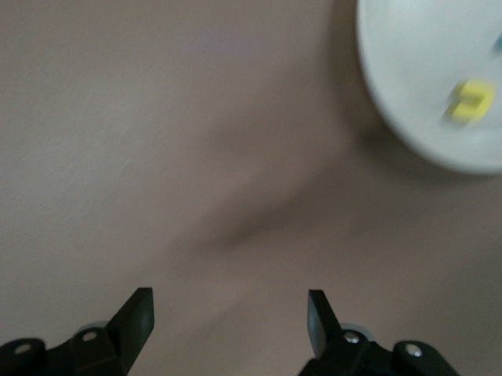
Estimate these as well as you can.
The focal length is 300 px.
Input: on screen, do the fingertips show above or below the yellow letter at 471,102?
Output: Below.
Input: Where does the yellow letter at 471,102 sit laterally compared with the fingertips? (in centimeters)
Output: Right: 16.1 centimeters.
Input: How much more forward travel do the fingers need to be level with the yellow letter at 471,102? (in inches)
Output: 2.1 inches.
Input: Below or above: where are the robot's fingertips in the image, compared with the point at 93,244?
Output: Below.
